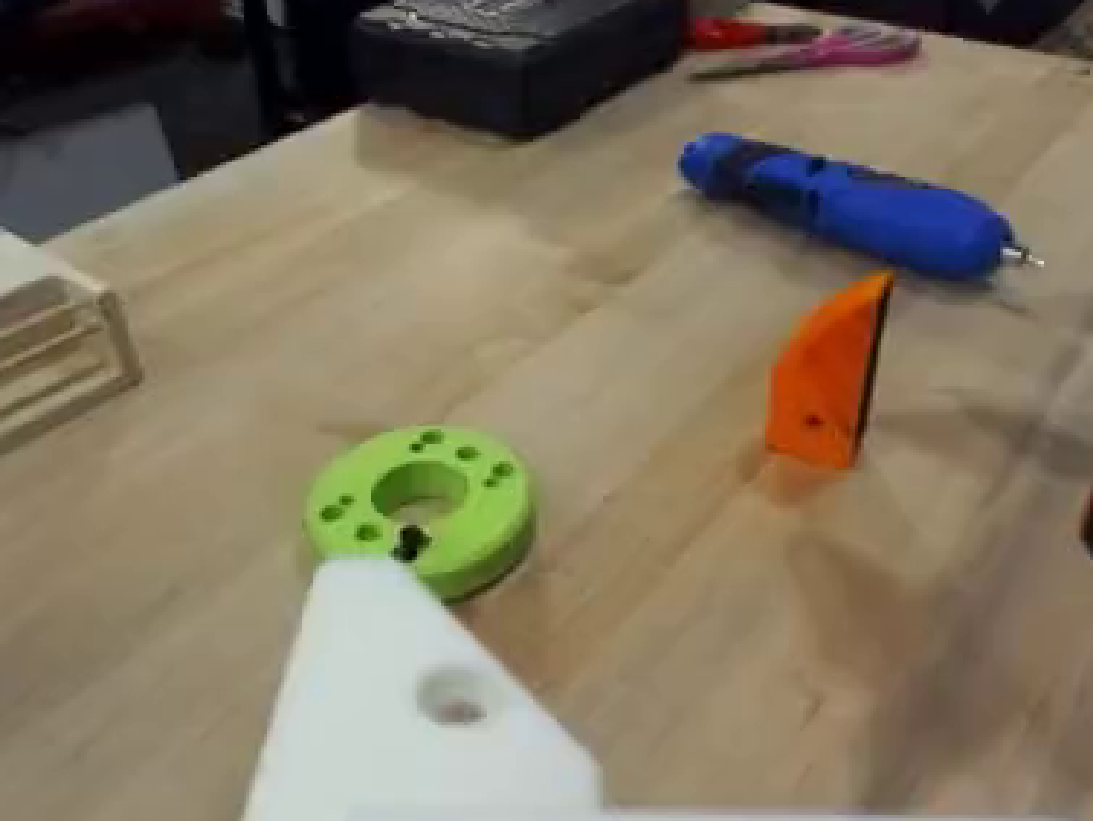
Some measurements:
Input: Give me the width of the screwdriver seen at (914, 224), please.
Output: About 4 centimeters.
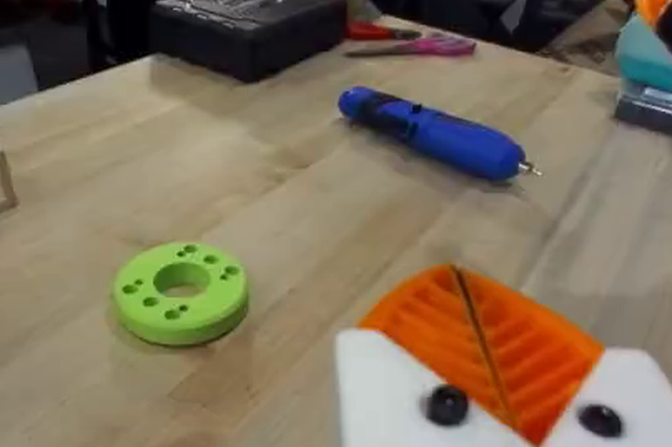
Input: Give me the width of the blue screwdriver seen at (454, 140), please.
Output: About 4 centimeters.
